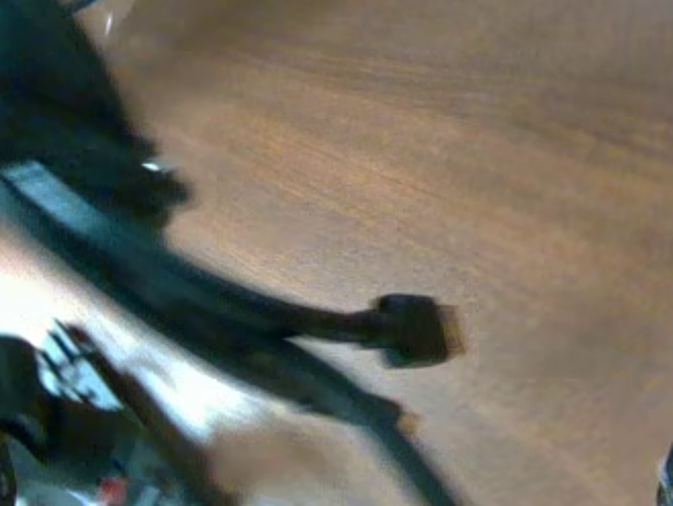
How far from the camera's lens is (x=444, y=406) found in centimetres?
38.9

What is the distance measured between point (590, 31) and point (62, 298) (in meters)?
0.577

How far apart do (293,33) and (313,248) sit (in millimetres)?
265

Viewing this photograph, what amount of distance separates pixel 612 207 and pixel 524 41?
15.6 cm

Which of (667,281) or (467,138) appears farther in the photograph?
(467,138)

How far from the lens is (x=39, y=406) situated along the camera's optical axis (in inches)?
17.59

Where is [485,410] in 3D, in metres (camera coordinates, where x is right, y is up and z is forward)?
(0.083, -0.087, 0.372)

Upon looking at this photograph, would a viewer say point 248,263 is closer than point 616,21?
No

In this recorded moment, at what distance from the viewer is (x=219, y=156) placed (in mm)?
645

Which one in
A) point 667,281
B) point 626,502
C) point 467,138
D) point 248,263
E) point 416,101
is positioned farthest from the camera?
point 248,263

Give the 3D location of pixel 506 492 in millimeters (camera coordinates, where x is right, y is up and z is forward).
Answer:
(88, -123, 348)

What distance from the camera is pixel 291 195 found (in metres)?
0.554

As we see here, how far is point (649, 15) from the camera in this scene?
412 millimetres

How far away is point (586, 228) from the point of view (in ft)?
1.246

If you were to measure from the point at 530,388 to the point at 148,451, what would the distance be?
0.913 feet

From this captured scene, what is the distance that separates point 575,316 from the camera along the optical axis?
0.363 m

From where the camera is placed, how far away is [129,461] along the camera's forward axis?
1.584ft

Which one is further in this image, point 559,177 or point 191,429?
point 191,429

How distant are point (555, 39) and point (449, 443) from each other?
277mm

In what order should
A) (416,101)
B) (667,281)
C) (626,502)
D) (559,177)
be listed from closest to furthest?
(626,502)
(667,281)
(559,177)
(416,101)

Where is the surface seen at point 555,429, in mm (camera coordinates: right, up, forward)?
(113, -90, 345)

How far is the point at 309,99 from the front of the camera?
23.38 inches

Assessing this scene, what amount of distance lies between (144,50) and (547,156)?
2.055 ft
